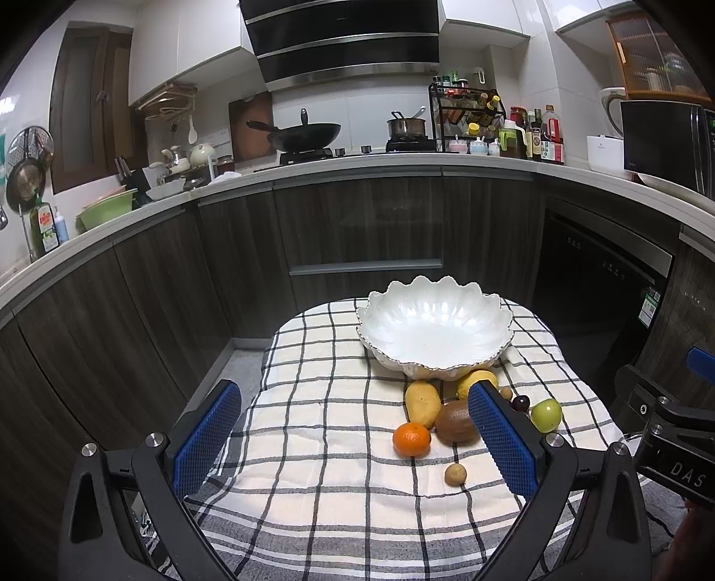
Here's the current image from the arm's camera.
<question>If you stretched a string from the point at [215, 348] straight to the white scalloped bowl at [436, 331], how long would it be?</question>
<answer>101.3 centimetres</answer>
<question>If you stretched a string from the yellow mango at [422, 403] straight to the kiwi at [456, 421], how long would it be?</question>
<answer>5.8 centimetres</answer>
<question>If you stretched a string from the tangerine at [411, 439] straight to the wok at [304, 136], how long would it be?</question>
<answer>110.0 centimetres</answer>
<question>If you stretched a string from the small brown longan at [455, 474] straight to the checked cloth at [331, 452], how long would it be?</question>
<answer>16.2 centimetres</answer>
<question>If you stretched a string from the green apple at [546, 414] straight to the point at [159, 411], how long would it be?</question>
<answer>106.8 centimetres</answer>
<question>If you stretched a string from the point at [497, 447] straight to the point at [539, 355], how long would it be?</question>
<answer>46.0 centimetres</answer>
